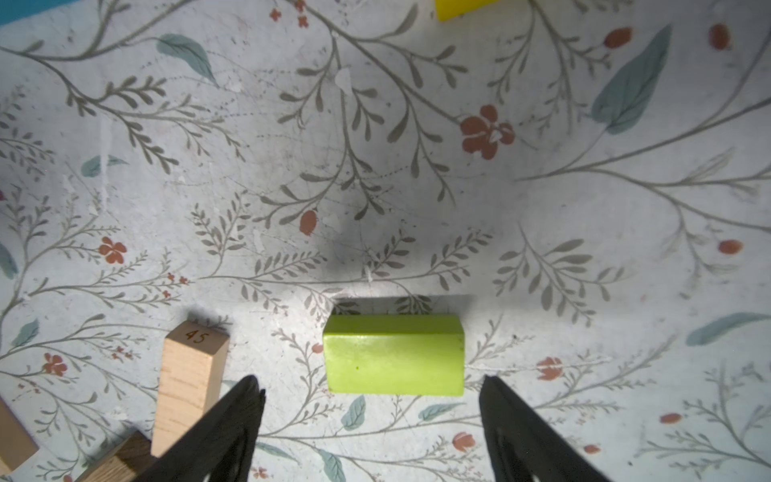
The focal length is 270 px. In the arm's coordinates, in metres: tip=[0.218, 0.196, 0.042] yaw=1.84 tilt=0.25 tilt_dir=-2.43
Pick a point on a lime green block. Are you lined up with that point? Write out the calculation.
Lime green block: at (394, 358)
Where the gripper would land: (381, 350)
Error right in the image ~ 0.006 m
Error up in the image ~ -0.004 m
Image right, in the arm's axes = (cos(yaw), sin(yaw)) = (cos(1.84), sin(1.84)) = (-0.266, 0.964)
Image up, in the arm's axes = (-sin(yaw), cos(yaw)) = (-0.964, -0.266)
Move = error right * image right + error up * image up = 0.006 * (-0.266, 0.964) + (-0.004) * (-0.964, -0.266) = (0.002, 0.007) m
Target = tip + move = (0.218, 0.196) + (0.002, 0.007) = (0.220, 0.203) m
Length of the move = sqrt(0.002**2 + 0.007**2) = 0.007 m
Lined up (within 0.02 m)? 0.007 < 0.02, so yes
